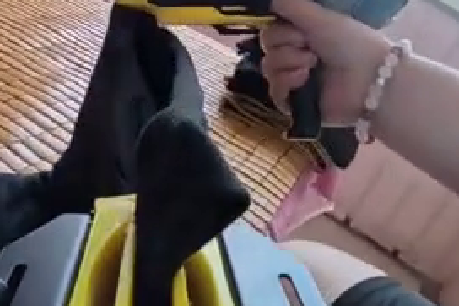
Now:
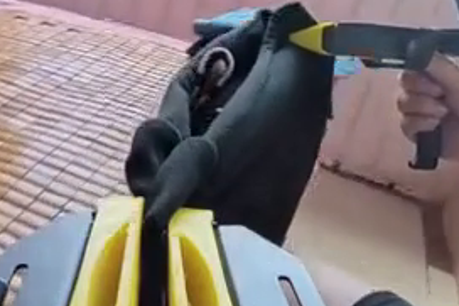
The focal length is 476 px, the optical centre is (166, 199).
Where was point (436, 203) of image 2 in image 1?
[438, 281]
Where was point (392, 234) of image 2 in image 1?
hidden
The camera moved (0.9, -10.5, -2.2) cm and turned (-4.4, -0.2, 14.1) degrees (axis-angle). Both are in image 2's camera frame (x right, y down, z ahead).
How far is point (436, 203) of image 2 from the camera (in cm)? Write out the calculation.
Same point in image 1: (438, 281)
Lens distortion: too large to triangulate
Estimated depth ≈ 171.9 cm
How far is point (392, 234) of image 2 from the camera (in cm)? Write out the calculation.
Same point in image 1: hidden, so can't triangulate
Estimated depth ≈ 158.5 cm
